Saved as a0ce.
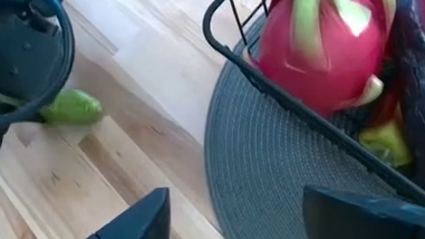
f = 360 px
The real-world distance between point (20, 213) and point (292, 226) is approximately 26.5 cm.
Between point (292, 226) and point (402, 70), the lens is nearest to point (402, 70).
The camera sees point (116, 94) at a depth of 37.6 cm.
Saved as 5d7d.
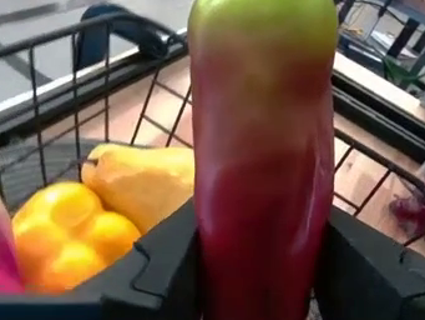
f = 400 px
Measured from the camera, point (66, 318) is 3.5 cm away.
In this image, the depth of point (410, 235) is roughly 37.7 cm.
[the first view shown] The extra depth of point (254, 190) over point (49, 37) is 5.2 cm.
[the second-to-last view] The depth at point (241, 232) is 30.8 cm.
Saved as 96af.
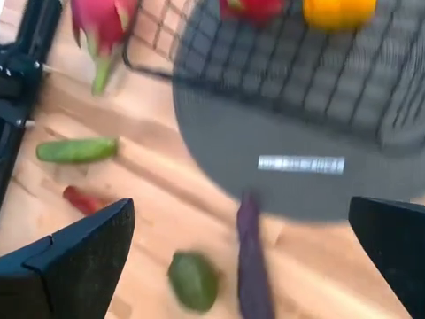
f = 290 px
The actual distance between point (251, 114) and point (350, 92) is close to 11.7 cm.
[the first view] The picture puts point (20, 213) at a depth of 35.1 cm.
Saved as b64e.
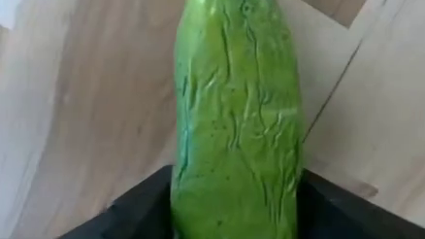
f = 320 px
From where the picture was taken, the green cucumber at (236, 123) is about 7.2 cm away.
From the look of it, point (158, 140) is 10.3 cm from the camera.
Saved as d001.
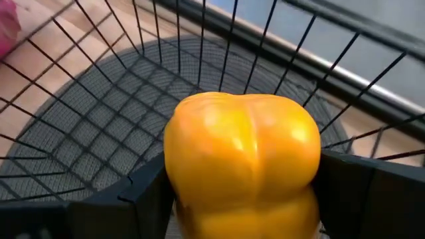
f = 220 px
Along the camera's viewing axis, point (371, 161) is 7.6 cm out.
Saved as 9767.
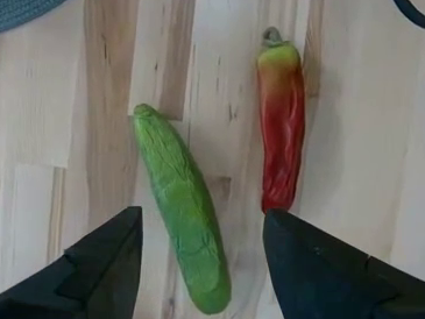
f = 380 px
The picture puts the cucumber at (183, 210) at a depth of 26.9 cm.
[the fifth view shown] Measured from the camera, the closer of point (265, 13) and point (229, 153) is point (229, 153).
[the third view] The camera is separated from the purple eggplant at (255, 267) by 32.7 cm.
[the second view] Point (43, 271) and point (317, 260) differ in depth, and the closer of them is point (317, 260).
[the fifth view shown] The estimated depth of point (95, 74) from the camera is 26.8 cm.
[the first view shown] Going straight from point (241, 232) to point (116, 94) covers 18.9 cm.
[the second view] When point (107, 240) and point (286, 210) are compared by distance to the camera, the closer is point (286, 210).
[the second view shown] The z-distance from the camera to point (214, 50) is 7.1 cm.
